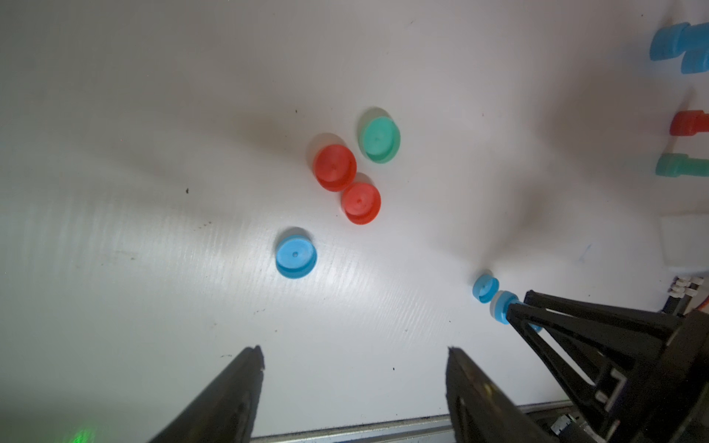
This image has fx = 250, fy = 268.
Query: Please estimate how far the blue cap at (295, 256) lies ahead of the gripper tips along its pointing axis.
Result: 7.1 cm
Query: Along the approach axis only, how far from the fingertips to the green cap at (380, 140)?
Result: 10.2 cm
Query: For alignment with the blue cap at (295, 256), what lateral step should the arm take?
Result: Left by 3.7 cm
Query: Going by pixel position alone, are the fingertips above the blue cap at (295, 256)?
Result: No
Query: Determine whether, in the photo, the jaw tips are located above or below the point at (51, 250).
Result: Below
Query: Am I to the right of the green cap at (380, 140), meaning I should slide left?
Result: No
